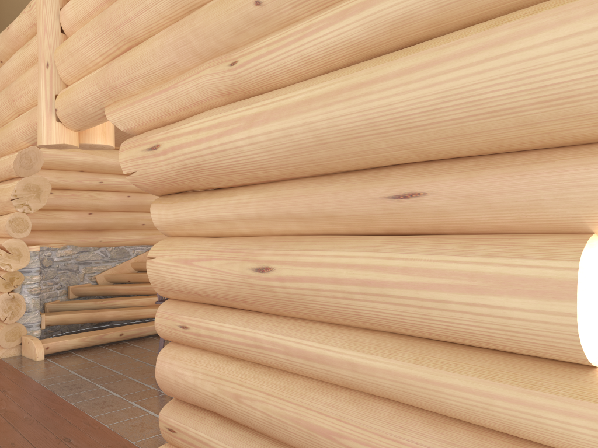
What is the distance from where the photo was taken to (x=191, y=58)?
3.48 metres

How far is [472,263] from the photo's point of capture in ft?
6.35

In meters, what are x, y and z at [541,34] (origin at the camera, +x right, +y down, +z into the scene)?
(0.80, -0.62, 1.70)

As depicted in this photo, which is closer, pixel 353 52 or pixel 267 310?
pixel 353 52

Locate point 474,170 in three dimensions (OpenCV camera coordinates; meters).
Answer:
(0.69, -0.21, 2.05)

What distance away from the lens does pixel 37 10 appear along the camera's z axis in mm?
5407

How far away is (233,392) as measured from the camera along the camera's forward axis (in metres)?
2.99

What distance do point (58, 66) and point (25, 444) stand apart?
11.7ft

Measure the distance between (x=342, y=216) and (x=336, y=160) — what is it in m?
0.28

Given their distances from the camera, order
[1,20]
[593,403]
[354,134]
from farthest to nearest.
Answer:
[1,20], [354,134], [593,403]

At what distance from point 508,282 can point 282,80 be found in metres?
1.68

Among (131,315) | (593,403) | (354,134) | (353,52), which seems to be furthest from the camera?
(131,315)

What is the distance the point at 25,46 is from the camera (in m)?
6.28

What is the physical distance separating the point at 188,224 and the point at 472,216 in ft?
6.95

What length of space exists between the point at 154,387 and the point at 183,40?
3.75 metres

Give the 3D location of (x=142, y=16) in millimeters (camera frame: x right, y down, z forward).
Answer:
(-1197, -1585, 3955)

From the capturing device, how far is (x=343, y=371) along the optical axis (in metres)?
2.41

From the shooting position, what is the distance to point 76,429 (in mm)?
4415

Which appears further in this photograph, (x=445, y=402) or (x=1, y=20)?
(x=1, y=20)

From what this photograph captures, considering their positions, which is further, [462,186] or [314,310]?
[314,310]

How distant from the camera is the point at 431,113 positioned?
6.62 ft

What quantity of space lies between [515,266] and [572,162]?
1.32ft

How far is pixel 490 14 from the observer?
2.01m
